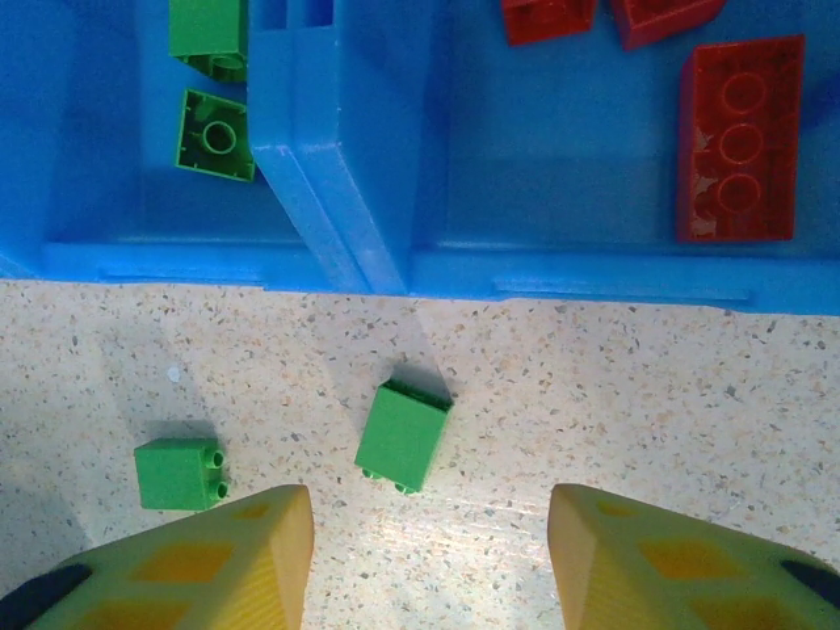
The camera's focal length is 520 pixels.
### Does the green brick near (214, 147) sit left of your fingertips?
Yes

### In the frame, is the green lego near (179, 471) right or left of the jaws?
left

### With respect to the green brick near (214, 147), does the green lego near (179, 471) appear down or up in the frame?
down

